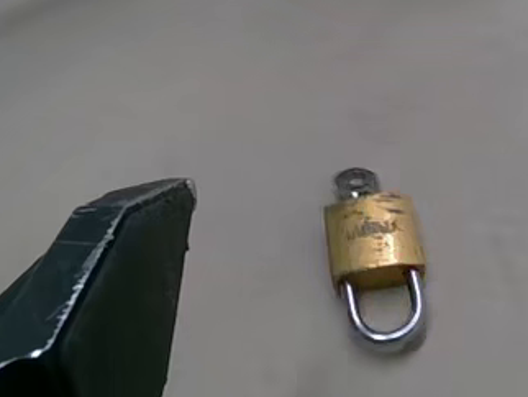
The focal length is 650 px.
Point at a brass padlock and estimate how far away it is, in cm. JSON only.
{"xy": [374, 245], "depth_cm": 16.0}
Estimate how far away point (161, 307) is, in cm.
8.5
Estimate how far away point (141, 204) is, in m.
0.08
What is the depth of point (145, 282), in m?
0.08
